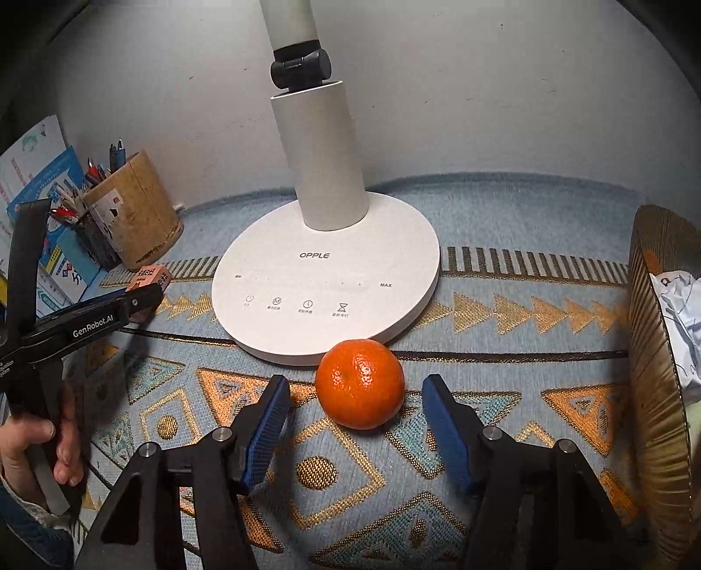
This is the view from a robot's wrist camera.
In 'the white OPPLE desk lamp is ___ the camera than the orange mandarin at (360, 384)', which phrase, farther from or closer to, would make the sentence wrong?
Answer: closer to
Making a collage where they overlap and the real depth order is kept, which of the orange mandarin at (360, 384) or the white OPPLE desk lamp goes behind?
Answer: the white OPPLE desk lamp
